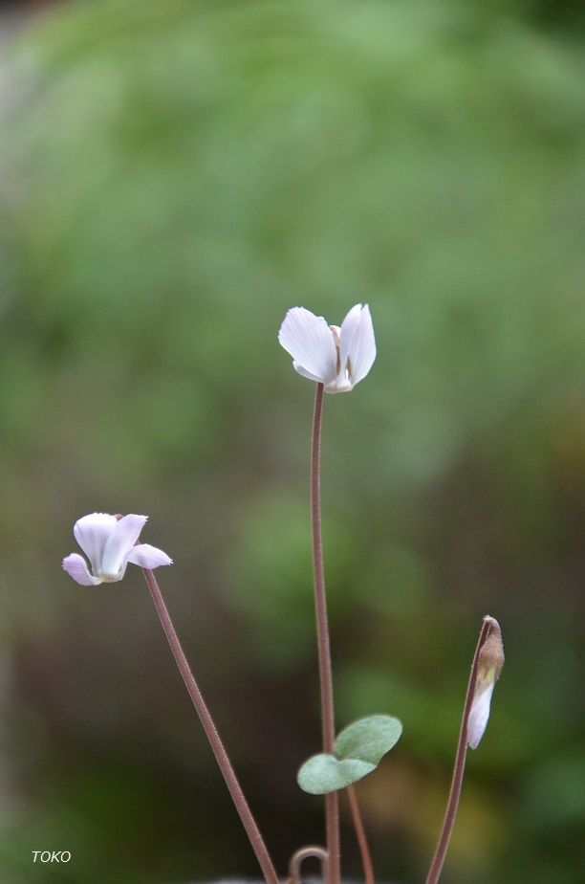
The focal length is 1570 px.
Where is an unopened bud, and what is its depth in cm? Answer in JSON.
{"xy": [485, 682], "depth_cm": 21.9}
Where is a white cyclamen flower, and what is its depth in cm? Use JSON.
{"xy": [110, 548], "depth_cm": 21.8}
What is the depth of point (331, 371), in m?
0.224
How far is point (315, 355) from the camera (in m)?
0.222
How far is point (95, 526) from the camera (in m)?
0.216
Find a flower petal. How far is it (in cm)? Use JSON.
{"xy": [357, 342], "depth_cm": 22.2}
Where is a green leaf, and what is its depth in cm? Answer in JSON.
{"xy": [351, 755], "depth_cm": 23.3}
